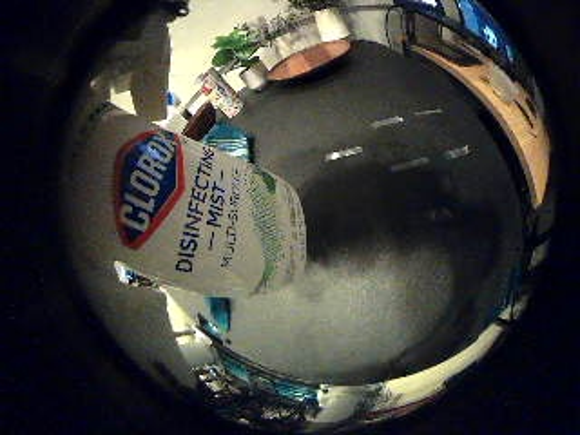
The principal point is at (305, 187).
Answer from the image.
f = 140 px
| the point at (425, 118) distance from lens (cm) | 14.3 |
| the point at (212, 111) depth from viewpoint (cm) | 40.7 |
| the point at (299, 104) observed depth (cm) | 26.6 |
